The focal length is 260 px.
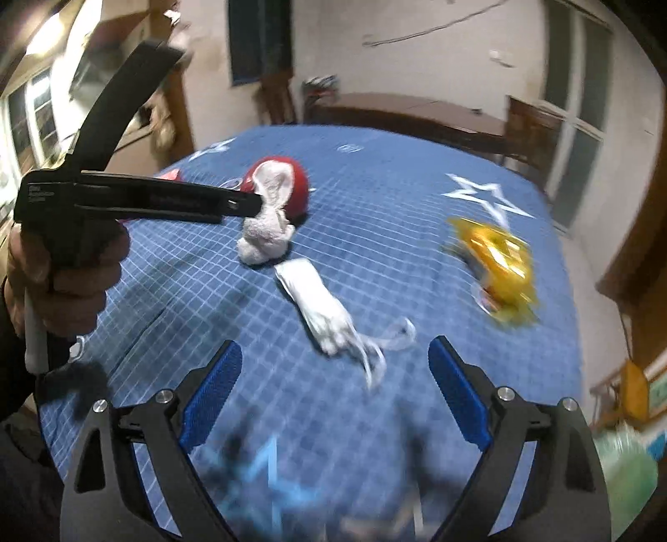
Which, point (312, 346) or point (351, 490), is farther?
point (312, 346)

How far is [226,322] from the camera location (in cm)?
18.3

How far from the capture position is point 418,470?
0.108 meters

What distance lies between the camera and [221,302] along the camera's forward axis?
19.7 cm

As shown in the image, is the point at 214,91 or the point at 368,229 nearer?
the point at 368,229

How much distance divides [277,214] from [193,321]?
112 millimetres

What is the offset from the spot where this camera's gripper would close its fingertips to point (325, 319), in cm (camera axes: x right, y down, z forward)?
(-0.8, -0.8, 3.4)

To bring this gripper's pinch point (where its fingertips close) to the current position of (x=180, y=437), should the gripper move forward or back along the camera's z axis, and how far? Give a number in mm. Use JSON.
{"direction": "back", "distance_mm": 77}

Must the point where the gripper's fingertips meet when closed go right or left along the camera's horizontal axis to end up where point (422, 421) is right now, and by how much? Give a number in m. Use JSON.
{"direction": "right", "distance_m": 0.052}

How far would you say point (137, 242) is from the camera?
0.266m

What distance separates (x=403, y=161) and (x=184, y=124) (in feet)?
4.456

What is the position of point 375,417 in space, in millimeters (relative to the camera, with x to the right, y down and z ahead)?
(23, 85, 134)

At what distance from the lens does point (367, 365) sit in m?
0.154

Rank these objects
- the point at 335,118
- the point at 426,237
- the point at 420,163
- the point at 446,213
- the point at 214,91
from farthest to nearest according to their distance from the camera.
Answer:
the point at 214,91 > the point at 335,118 > the point at 420,163 > the point at 446,213 > the point at 426,237

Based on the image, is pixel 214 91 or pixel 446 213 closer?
pixel 446 213

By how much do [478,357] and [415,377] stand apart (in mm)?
53

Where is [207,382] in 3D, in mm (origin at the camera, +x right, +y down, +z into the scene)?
(-45, 38, 76)

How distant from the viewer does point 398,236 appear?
0.255m

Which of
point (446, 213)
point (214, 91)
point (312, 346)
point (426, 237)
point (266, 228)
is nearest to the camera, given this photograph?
point (312, 346)

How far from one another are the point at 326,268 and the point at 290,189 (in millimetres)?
78

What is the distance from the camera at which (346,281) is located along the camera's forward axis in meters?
0.213

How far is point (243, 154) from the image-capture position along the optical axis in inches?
18.33

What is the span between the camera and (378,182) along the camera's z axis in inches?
13.65

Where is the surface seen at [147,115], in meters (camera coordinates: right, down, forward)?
(-1.158, -0.983, 1.007)

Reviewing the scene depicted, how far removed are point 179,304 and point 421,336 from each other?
202mm

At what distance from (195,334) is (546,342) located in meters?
0.291

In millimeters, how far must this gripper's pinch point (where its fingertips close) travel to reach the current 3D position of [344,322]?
31
